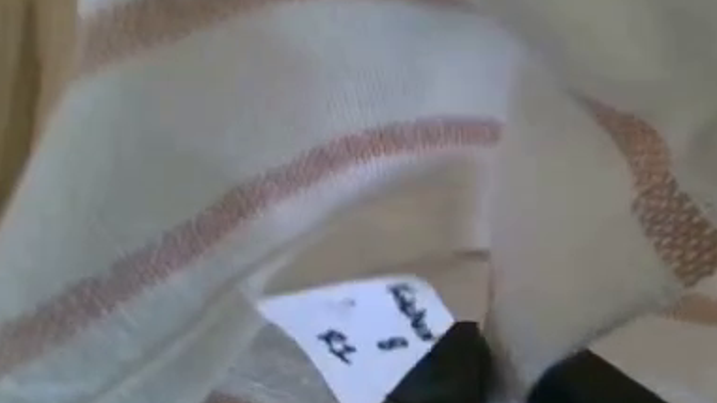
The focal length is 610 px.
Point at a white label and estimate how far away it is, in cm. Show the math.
Location: (356, 324)
Edge pixels: (311, 360), (408, 276)
Size in the image = √((408 - 311)² + (360 - 276)²) = 128 px
Physical size ≈ 2.8 cm
Depth = focal length × physical size / size in the image = 610 × 2.8 / 128 = 13.3 cm
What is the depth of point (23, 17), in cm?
13.4
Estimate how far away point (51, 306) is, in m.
0.12
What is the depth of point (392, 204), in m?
0.14
